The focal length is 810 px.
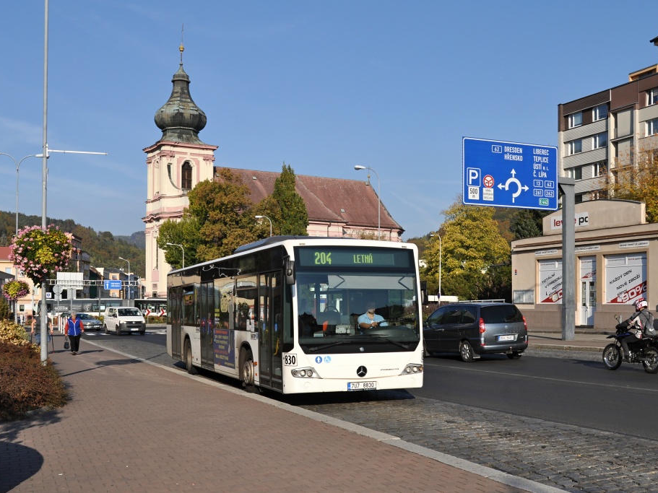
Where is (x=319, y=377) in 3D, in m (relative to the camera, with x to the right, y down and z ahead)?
(-0.15, 2.07, 12.76)

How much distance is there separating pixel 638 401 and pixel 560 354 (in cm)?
1332

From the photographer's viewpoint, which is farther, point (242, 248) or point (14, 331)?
point (14, 331)

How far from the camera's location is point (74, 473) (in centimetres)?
770

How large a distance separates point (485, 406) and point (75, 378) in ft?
30.2

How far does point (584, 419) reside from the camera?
37.1 feet

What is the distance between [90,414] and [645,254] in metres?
32.1

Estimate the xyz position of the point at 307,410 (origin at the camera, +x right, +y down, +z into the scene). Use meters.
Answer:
(-0.33, 2.47, 12.22)

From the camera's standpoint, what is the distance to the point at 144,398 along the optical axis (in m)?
13.9

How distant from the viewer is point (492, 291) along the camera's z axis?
61537 millimetres

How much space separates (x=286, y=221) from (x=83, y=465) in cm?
7001

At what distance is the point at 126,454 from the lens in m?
8.64

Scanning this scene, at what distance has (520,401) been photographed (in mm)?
13565

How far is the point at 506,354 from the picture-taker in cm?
2524

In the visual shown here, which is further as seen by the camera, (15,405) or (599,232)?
(599,232)

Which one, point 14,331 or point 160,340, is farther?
point 160,340

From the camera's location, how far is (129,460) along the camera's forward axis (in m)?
8.27

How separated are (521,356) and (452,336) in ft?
9.16

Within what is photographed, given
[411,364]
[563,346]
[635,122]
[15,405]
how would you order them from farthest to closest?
[635,122]
[563,346]
[411,364]
[15,405]

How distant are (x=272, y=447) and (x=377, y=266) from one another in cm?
515

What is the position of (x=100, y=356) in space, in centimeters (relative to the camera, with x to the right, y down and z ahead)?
(-753, 361, 2654)

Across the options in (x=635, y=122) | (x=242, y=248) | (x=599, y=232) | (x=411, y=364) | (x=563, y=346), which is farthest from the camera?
(x=635, y=122)

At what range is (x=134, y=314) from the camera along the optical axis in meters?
51.6
